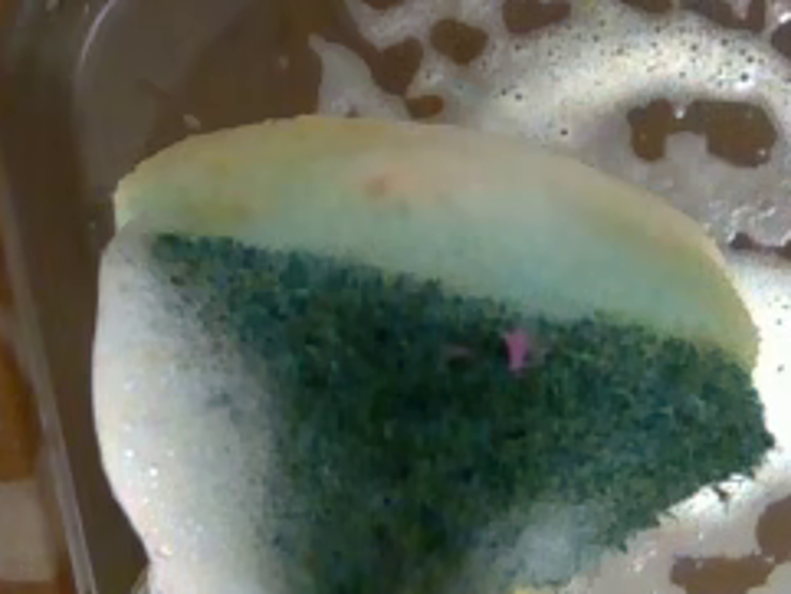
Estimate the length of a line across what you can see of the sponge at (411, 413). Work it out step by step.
True size ≈ 4.5 cm
Edges: (165, 153), (569, 579)
Size in the image = √((569 - 165)² + (579 - 153)²) = 587 px
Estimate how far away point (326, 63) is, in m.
0.211
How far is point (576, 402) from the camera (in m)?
0.074
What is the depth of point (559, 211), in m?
0.081
